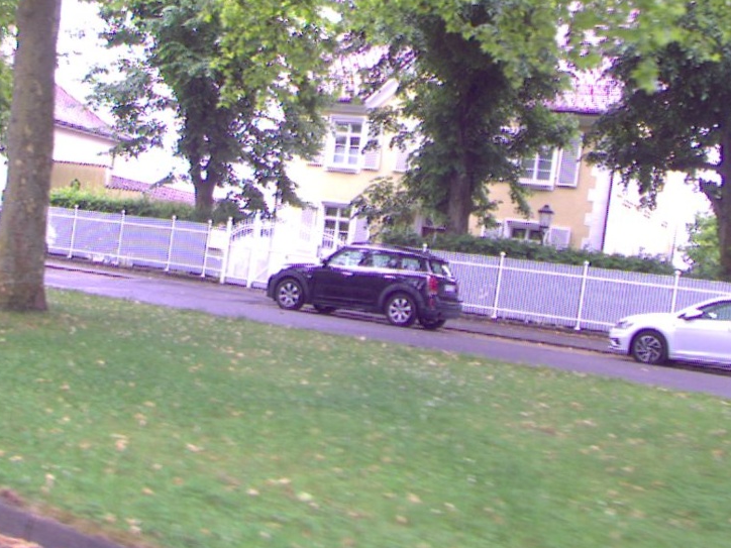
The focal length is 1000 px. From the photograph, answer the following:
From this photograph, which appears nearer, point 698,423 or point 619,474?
point 619,474

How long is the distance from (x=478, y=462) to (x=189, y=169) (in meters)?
25.2

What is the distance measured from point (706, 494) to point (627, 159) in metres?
20.3

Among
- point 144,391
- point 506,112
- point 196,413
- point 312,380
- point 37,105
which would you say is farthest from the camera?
point 506,112

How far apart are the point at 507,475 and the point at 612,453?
1.30 meters

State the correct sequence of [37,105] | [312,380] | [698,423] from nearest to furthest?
[698,423]
[312,380]
[37,105]

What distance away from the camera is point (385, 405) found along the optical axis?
28.1ft

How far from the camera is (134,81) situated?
93.4 feet

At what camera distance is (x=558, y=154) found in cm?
3381

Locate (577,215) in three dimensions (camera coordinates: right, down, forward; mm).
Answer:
(7097, -1879, 33457)

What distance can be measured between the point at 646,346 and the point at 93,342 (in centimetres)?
1103

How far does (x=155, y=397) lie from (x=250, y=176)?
83.1 feet

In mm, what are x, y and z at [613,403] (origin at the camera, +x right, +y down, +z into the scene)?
(2456, 1236, 9898)

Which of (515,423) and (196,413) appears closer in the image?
(196,413)

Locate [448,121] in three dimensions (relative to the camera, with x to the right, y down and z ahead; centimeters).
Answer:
(225, -397, 2707)

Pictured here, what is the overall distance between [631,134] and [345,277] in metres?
10.5

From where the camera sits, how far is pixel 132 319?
13094mm

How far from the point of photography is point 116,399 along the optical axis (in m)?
8.08

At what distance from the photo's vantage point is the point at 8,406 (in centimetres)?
754

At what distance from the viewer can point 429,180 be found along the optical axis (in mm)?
29267

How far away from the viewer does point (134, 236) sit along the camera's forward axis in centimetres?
3038

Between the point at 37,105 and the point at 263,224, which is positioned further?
the point at 263,224

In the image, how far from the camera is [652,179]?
27064 mm
